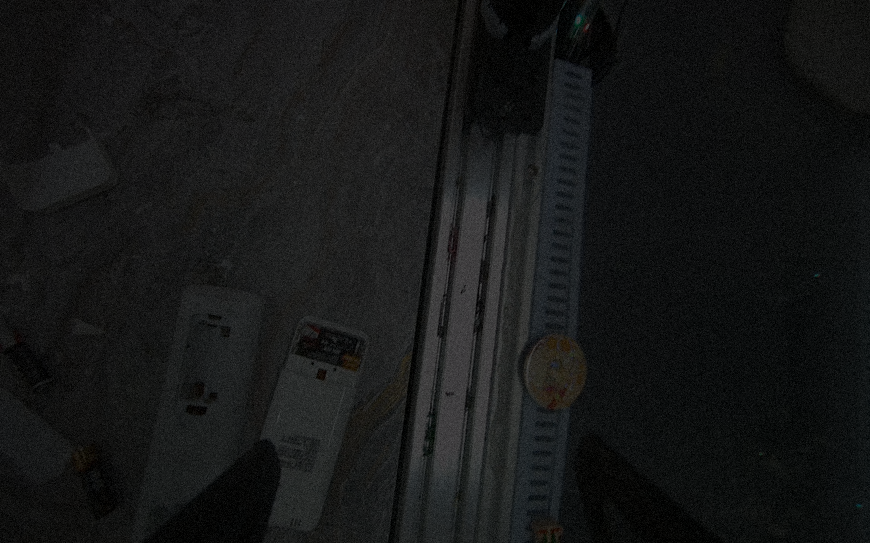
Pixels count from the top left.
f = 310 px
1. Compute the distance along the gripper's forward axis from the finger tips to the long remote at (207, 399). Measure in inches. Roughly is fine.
3 inches.
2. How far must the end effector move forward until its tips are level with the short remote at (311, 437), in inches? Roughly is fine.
3 inches.
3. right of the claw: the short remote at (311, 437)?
Nope.
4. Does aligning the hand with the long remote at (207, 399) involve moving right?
Nope.
